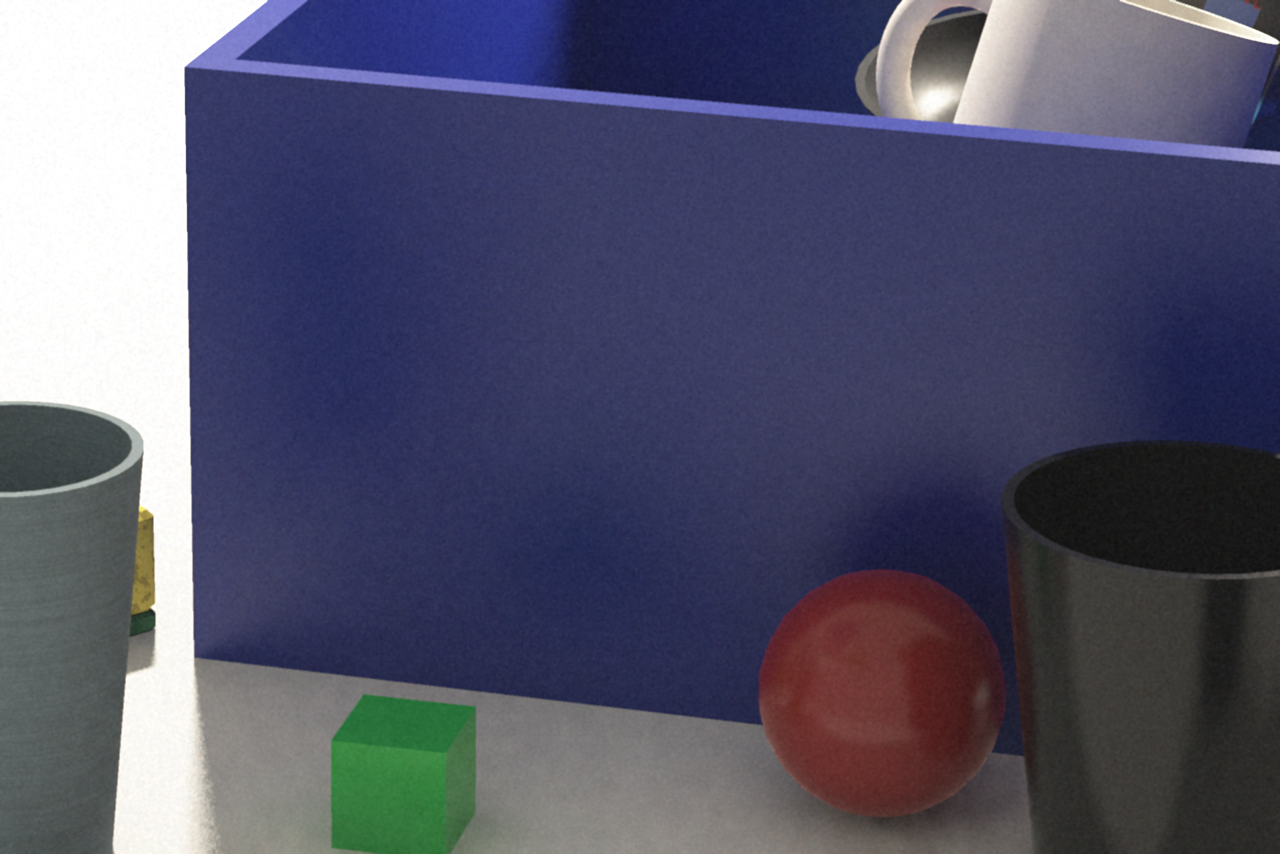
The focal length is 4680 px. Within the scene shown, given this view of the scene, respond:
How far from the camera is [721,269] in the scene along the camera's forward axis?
1.22 meters

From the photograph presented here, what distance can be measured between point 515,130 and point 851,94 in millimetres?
402

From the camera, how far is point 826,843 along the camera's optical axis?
46.95 inches

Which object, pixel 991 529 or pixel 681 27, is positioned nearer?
pixel 991 529

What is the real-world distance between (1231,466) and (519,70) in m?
0.43

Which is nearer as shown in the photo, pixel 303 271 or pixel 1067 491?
pixel 1067 491

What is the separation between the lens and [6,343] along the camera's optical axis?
1.54 m

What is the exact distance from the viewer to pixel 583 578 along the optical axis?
125.9cm

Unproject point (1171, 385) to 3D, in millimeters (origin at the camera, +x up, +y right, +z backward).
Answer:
(11, 136, -1199)

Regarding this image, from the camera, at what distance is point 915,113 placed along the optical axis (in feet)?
4.48

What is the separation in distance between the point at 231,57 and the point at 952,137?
0.20 meters

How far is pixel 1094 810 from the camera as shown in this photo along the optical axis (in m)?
1.12

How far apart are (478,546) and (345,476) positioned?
0.04 meters

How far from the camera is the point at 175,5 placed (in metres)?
1.93

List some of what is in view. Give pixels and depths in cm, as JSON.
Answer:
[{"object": "block", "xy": [403, 776], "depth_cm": 117.3}]

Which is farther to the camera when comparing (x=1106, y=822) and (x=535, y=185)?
(x=535, y=185)

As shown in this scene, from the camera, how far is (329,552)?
127.5 cm

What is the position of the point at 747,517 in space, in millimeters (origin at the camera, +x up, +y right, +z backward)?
(-24, 29, -1241)
